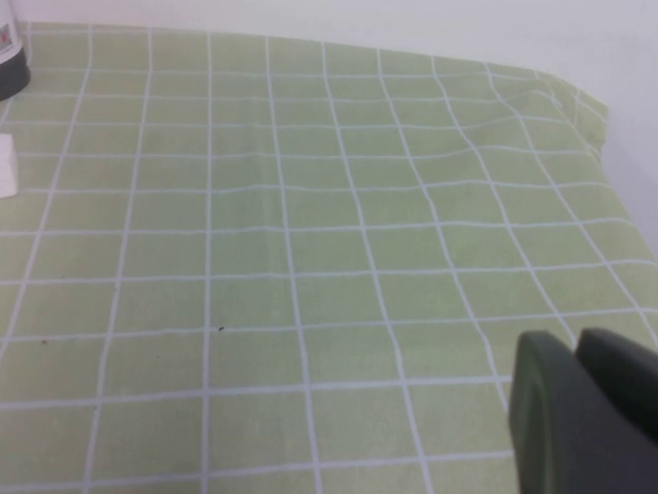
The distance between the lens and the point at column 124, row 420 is 291 millimeters.
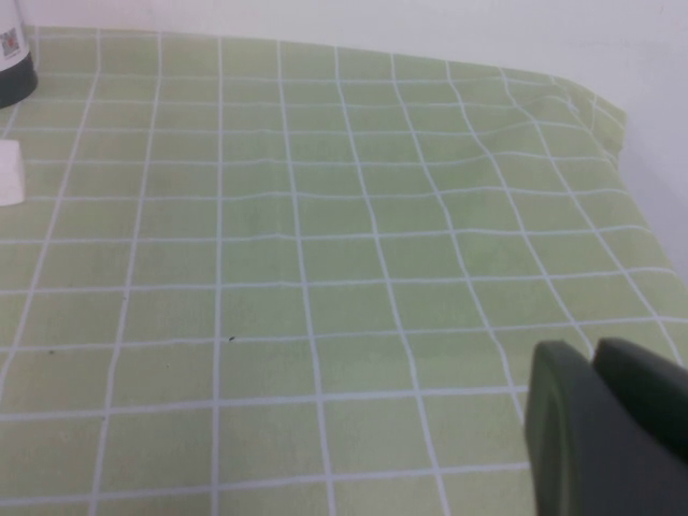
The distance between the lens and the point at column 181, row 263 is 374 millimeters.
